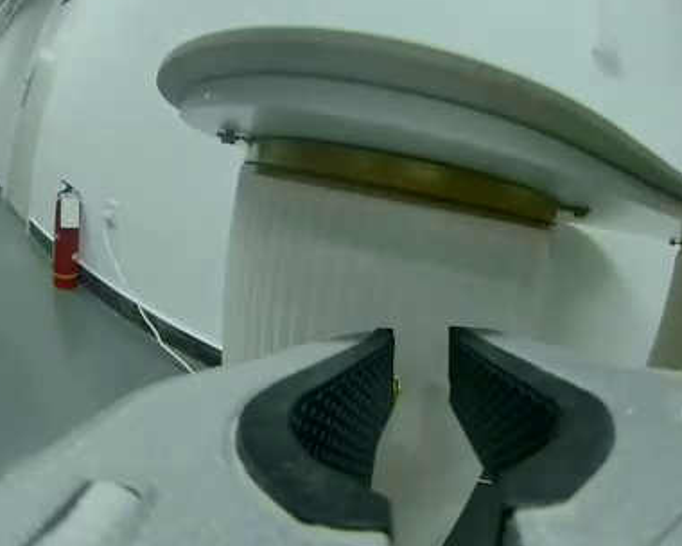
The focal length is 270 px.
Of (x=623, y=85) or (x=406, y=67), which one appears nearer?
(x=406, y=67)

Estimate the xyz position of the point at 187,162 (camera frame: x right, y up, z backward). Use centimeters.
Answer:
(-56.6, 35.4, -91.3)

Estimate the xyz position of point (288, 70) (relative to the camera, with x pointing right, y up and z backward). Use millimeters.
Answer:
(-29, 86, -102)

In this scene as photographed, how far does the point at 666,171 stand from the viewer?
78mm

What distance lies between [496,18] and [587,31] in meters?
0.32

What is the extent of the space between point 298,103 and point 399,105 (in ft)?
0.15

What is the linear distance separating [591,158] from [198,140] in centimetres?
109.0

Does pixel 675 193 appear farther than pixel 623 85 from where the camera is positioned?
No

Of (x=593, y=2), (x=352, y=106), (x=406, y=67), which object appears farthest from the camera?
(x=593, y=2)

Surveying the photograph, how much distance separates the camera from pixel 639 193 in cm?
10.1

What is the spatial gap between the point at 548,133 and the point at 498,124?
0.094ft

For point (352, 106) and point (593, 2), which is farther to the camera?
point (593, 2)

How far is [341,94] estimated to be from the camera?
10.1cm

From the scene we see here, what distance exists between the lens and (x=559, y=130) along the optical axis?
0.271ft

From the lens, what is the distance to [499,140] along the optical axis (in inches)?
3.69

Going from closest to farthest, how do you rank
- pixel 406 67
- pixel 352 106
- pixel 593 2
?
pixel 406 67 < pixel 352 106 < pixel 593 2

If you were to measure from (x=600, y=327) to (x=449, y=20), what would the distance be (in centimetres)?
107.5

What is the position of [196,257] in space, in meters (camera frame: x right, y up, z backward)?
(-0.506, 0.035, -0.968)

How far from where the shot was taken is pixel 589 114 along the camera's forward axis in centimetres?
6.7

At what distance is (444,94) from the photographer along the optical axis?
87 mm

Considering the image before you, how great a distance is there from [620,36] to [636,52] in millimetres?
82

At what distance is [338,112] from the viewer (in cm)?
10.6

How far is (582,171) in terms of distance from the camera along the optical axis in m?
0.10
